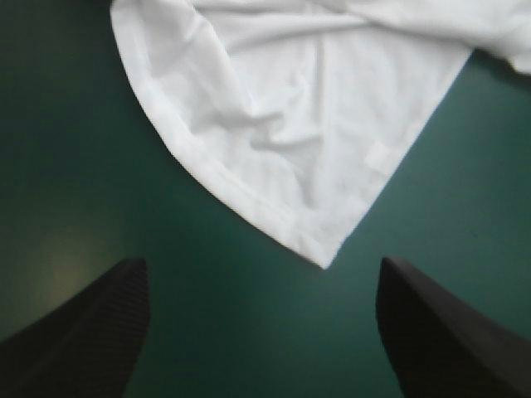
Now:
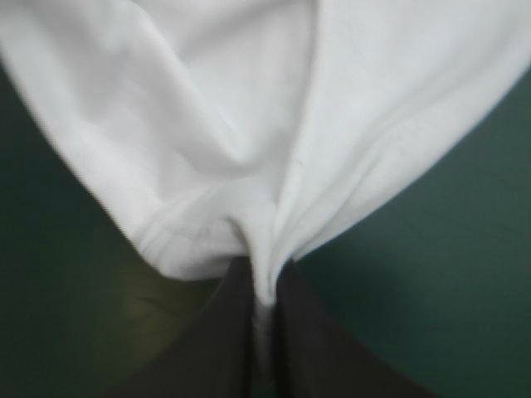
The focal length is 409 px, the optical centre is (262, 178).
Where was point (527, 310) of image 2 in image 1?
[417, 224]
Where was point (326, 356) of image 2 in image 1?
on the gripper
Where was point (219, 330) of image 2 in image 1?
on the gripper
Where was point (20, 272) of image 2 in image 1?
[76, 164]
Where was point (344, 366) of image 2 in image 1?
on the gripper
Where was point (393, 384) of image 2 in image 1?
on the gripper
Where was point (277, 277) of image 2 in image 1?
on the gripper
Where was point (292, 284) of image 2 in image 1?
on the gripper
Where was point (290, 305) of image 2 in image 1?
on the gripper
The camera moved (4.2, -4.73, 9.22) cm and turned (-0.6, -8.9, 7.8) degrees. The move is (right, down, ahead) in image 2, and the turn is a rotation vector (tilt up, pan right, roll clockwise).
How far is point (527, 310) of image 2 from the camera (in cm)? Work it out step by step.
Same point in image 1: (417, 224)
Lens distortion: small
Without the rotation = (417, 224) rotated by (0.6, 8.9, -7.8) degrees = (500, 195)
Shift in y = 195 - 310 = -115 px
Pixels from centre = 195 - 178 = 17 px
Depth = (focal length * move down - pixels from centre * move ahead) / shift = (409 * (-4.73) - 17 * 9.22) / (-115) = (-1934.57 - 156.74) / (-115) = -2091.31 / (-115) = 18.2 cm
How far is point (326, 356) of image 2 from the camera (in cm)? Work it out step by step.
Same point in image 1: it moves with the camera, so can't triangulate
Depth: about 7.0 cm
